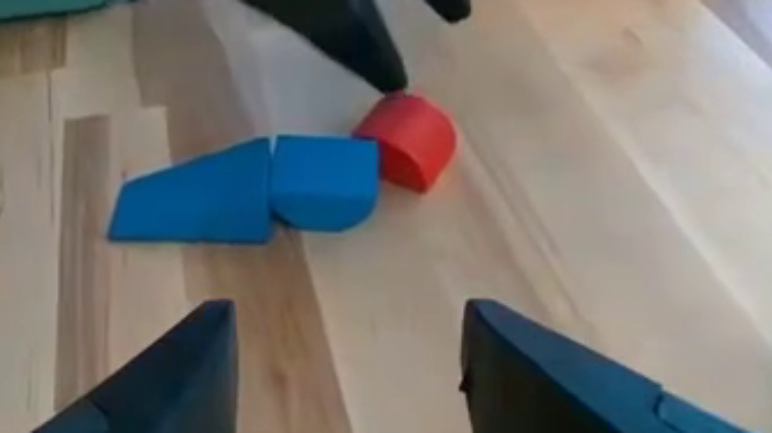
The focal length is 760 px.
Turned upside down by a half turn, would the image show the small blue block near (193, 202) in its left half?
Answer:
no
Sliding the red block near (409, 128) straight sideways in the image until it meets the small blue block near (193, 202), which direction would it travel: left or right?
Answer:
left
